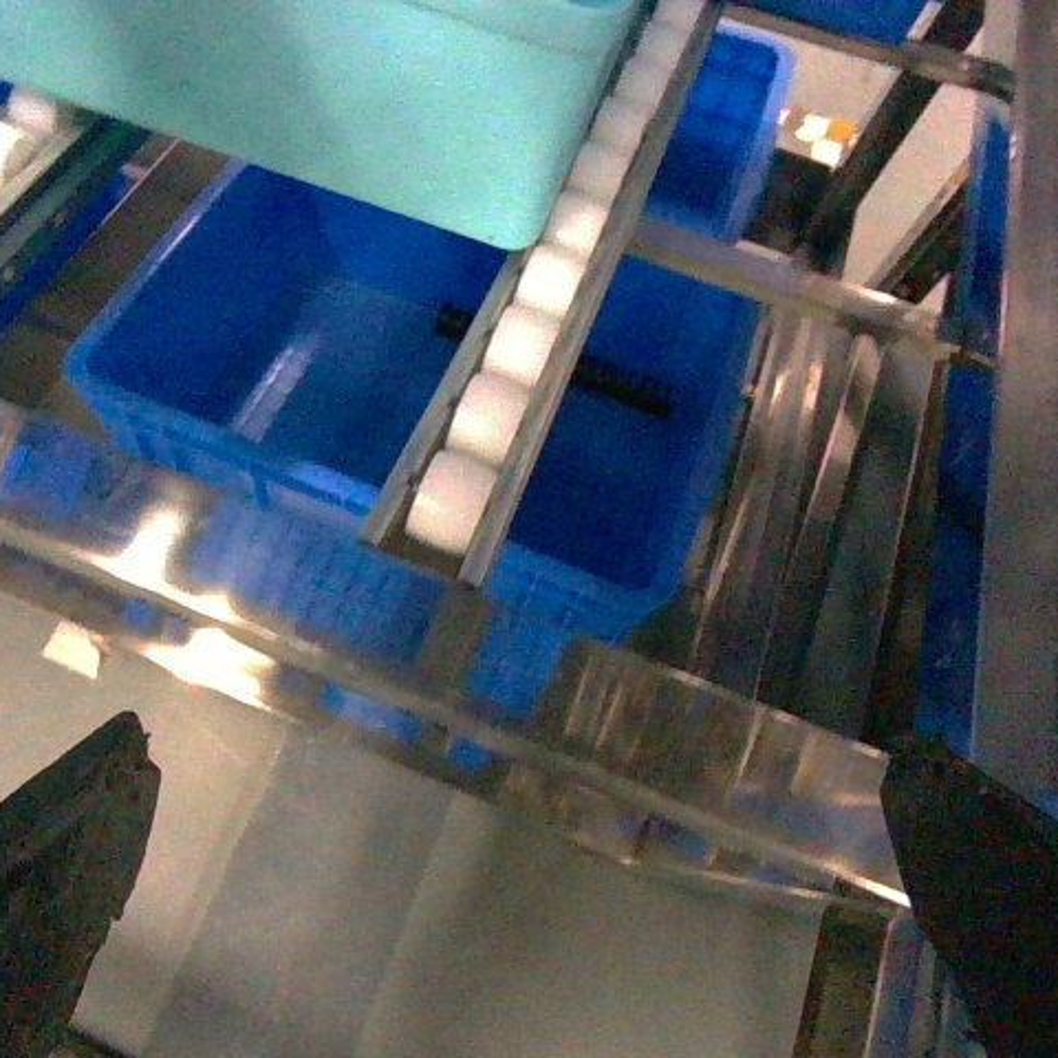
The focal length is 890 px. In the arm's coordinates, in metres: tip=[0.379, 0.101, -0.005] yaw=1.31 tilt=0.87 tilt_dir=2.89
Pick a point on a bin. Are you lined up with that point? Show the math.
Bin: pixel (289, 91)
Where the gripper would land, going straight down: (458, 848)
Gap right in the image ≈ -0.070 m
Gap up in the image ≈ 0.245 m
Image right, in the arm's axes = (cos(yaw), sin(yaw)) = (cos(1.31), sin(1.31)) = (0.258, 0.966)
Image up, in the arm's axes = (-sin(yaw), cos(yaw)) = (-0.966, 0.258)
Move = gap right × image right + gap up × image up = -0.070 × (0.258, 0.966) + 0.245 × (-0.966, 0.258) = (-0.255, -0.004) m
New position = tip + move = (0.379, 0.101) + (-0.255, -0.004) = (0.124, 0.097) m
Distance to move = √((-0.255)² + (-0.004)²) = 0.255 m
Lined up (within 0.02 m)? 0.255 ≥ 0.02, so no
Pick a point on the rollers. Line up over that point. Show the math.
Rollers: pixel (497, 411)
Where the gripper would land, going straight down: (458, 848)
Gap right in the image ≈ 0.006 m
Gap up in the image ≈ 0.134 m
Image right, in the arm's axes = (cos(yaw), sin(yaw)) = (cos(1.31), sin(1.31)) = (0.258, 0.966)
Image up, in the arm's axes = (-sin(yaw), cos(yaw)) = (-0.966, 0.258)
Move = gap right × image right + gap up × image up = 0.006 × (0.258, 0.966) + 0.134 × (-0.966, 0.258) = (-0.128, 0.040) m
New position = tip + move = (0.379, 0.101) + (-0.128, 0.040) = (0.251, 0.141) m
Distance to move = √((-0.128)² + 0.040²) = 0.134 m
Lined up before moving (within 0.02 m)? 0.134 ≥ 0.02, so no
